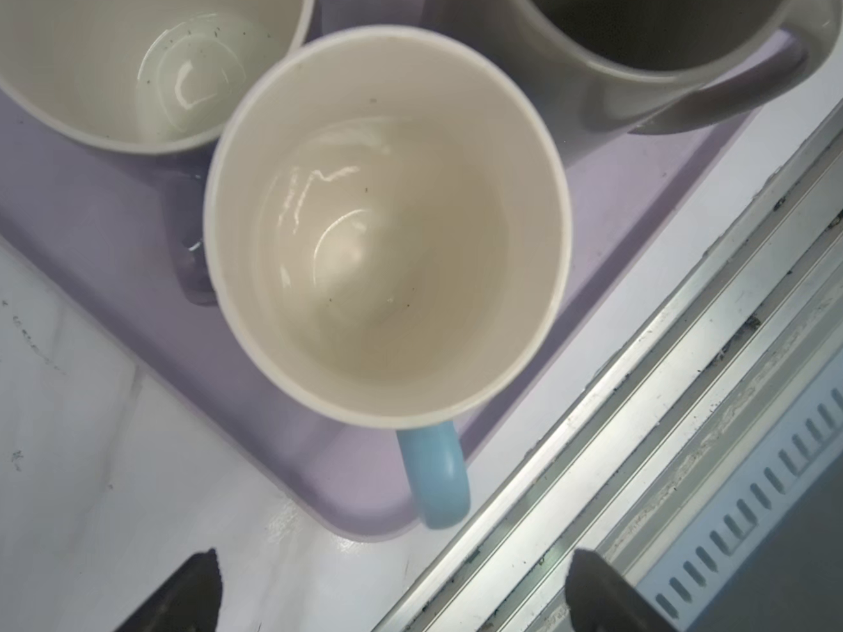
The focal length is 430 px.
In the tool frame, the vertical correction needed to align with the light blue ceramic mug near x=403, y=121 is 8.3 cm up.
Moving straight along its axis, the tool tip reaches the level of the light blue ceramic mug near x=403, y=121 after 6.7 cm.
